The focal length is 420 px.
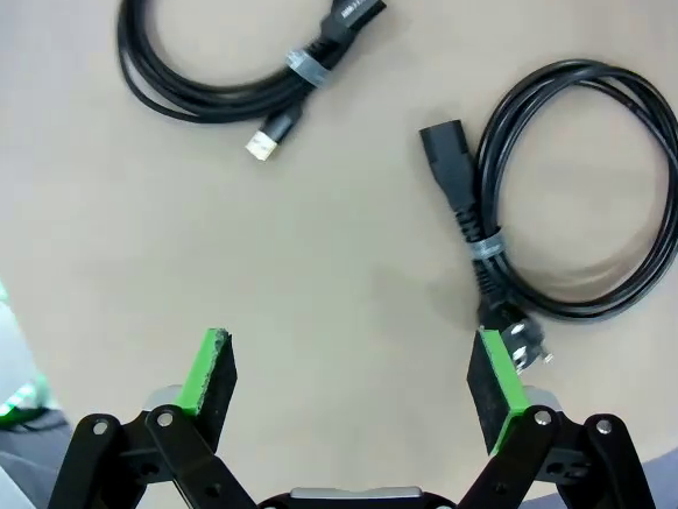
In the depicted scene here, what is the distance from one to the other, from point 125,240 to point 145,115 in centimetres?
8.2

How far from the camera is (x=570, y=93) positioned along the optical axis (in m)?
0.200

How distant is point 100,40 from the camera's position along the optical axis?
208mm

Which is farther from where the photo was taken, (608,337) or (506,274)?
(608,337)

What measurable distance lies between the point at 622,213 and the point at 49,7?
39.8 centimetres

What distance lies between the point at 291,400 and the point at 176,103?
20.8 cm

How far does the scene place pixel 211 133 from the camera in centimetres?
22.5

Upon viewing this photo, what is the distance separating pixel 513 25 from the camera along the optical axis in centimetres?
19.1

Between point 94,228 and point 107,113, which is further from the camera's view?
point 94,228

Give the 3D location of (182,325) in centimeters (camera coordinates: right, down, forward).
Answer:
(-10.7, 4.8, 27.0)

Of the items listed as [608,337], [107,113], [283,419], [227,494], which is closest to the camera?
[227,494]

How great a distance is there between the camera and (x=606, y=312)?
0.231 meters

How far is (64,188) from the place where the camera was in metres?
0.242

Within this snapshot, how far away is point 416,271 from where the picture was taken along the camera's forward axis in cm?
24.4

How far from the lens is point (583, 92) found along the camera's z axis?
0.653 feet

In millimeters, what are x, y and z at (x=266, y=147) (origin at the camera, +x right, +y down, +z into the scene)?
(-39, -58, 219)

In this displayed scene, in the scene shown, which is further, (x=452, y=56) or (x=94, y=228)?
(x=94, y=228)

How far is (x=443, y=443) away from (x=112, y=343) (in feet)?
0.861

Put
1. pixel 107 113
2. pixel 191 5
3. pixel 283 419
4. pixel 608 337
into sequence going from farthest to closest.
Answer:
pixel 283 419, pixel 608 337, pixel 107 113, pixel 191 5

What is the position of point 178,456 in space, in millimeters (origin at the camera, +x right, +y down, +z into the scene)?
(-35, 44, 81)

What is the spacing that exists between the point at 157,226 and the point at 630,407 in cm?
38.1

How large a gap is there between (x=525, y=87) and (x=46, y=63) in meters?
0.299

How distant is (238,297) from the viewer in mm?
259
